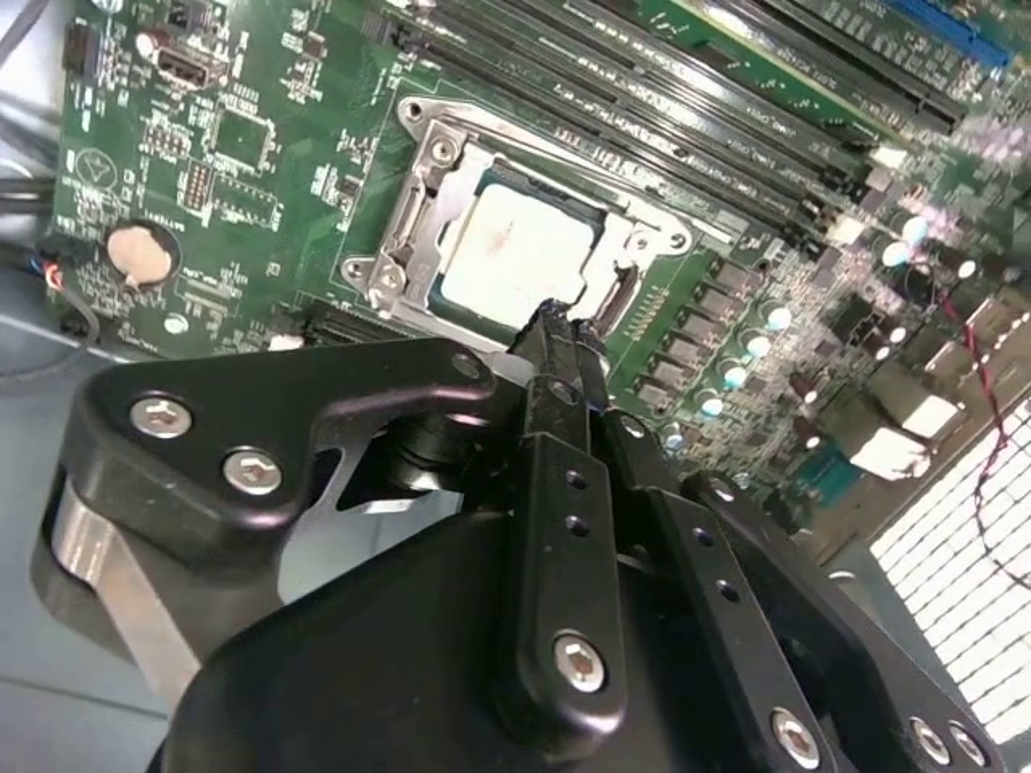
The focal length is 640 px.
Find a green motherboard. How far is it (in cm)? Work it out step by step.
Location: (749, 173)
Edges: (92, 249), (1012, 249)
Size in the image = 1012 - 92 = 920 px
True size: about 31.1 cm
Depth = focal length * true size / size in the image = 640 * 31.1 / 920 = 21.6 cm
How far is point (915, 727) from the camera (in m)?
0.078
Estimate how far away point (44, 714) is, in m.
0.134
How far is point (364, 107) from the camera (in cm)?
19.1
